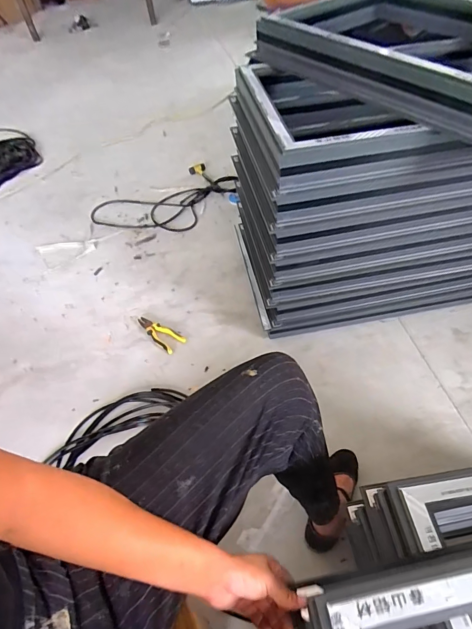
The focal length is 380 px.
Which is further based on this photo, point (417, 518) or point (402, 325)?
point (402, 325)

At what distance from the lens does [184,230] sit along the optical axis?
5.504ft

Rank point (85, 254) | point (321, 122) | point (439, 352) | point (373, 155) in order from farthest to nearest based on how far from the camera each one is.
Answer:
point (85, 254)
point (321, 122)
point (439, 352)
point (373, 155)

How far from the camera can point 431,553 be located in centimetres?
40.1

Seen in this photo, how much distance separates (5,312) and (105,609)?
49.62 inches

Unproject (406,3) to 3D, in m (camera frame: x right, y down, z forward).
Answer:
(0.507, -0.867, 1.303)

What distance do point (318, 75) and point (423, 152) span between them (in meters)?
0.41

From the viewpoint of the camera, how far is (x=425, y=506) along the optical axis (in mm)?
455

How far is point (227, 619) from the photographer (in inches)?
27.25

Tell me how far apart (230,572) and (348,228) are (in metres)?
0.83

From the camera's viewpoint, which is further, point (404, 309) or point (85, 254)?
point (85, 254)

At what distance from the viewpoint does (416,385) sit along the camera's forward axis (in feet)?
3.41

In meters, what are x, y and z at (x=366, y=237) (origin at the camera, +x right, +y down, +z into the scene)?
(0.337, -0.176, 1.012)

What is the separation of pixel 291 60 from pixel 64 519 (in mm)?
1176

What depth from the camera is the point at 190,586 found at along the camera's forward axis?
364 mm

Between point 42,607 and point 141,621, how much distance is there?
0.381 ft

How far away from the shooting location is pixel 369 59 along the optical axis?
1010 millimetres

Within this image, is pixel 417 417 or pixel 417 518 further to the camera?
pixel 417 417

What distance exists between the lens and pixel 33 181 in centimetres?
190.9

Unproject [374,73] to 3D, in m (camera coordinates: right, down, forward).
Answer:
(0.342, -0.551, 1.045)

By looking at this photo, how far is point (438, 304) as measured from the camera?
121.5cm

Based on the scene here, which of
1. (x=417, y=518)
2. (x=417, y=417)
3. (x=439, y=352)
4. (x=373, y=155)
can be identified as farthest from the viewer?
(x=439, y=352)

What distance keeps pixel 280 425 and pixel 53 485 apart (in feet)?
0.94
